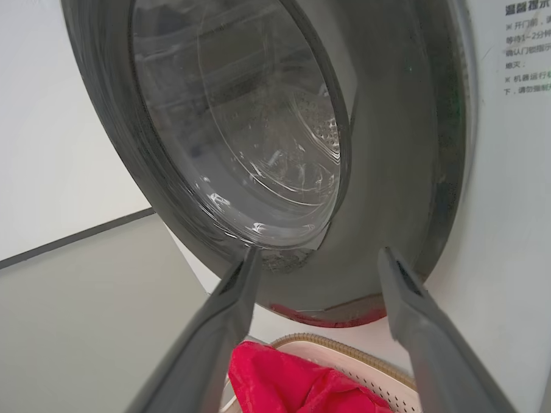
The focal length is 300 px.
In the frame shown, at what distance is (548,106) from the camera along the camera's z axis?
0.150 meters

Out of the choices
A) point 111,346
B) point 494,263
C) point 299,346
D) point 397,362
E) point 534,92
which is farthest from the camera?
point 111,346

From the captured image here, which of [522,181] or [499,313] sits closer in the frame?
[522,181]

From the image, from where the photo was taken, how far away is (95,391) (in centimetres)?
68.9

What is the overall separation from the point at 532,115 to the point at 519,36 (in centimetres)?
4.3

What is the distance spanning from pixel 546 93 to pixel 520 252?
10.9cm

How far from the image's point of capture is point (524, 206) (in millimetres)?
180

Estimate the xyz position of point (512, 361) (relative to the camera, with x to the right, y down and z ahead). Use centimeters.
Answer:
(22.1, 14.4, 24.3)

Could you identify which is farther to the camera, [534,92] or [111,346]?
[111,346]

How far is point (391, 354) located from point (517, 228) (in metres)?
0.240

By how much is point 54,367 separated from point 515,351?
1.001 metres

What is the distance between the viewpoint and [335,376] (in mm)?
398

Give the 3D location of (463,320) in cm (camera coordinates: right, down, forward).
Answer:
(17.6, 10.6, 25.6)

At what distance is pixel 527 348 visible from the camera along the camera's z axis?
227 mm

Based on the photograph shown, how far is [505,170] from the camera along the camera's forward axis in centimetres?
17.8

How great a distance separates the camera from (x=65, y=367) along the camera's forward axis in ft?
2.559

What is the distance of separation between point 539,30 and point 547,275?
160mm

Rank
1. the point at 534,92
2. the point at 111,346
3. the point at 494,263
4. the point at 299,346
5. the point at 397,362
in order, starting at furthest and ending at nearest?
the point at 111,346
the point at 299,346
the point at 397,362
the point at 494,263
the point at 534,92

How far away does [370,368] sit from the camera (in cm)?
37.1

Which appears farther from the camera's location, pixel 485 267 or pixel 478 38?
pixel 485 267

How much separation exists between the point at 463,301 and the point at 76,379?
88.2cm

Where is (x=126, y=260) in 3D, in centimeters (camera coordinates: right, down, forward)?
(-56.4, 20.6, 119.5)
